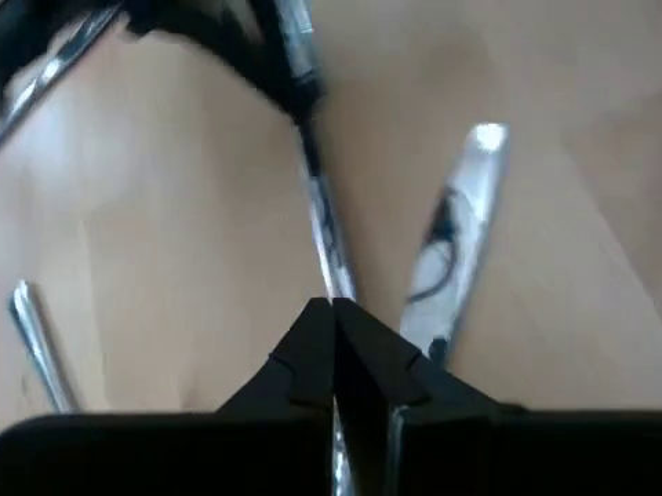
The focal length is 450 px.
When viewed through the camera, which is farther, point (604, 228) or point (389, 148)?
point (389, 148)

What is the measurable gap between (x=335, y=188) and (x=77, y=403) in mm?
179

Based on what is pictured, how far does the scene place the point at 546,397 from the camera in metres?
0.154

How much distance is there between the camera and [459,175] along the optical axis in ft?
0.592

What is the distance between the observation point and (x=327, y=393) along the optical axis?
6.3cm

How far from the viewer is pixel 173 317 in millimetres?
217

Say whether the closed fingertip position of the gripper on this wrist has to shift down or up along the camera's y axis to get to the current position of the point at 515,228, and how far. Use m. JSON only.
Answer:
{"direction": "up", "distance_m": 0.025}

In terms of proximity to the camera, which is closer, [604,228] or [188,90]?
[604,228]

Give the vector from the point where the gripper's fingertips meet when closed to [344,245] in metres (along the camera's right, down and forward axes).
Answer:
(0.005, -0.019, 0.082)

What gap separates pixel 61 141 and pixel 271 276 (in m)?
0.194

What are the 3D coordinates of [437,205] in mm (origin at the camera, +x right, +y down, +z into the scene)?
(41, -17, 181)

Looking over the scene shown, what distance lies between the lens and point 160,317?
221 millimetres

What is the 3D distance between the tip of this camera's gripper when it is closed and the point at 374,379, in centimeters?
4.2

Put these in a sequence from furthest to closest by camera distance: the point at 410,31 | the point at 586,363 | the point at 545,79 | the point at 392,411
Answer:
the point at 410,31 → the point at 545,79 → the point at 586,363 → the point at 392,411

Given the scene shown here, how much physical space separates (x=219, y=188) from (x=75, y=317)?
116 mm

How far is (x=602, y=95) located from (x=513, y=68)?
0.033 meters

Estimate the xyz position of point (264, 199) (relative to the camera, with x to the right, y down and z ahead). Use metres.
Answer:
(-0.032, -0.023, 0.212)

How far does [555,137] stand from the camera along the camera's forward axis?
17.1 cm

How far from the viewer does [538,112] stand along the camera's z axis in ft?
0.573

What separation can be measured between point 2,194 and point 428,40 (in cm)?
29.9

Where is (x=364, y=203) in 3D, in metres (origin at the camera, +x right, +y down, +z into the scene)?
(0.014, -0.019, 0.193)

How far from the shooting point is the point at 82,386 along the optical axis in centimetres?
23.1

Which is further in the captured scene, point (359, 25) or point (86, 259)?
point (86, 259)

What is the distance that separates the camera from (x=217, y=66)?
0.796ft

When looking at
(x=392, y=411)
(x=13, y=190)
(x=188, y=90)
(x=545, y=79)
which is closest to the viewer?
(x=392, y=411)

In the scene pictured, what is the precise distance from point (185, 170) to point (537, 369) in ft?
0.612

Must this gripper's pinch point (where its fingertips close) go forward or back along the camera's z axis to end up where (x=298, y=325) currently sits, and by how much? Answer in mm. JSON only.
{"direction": "back", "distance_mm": 23}
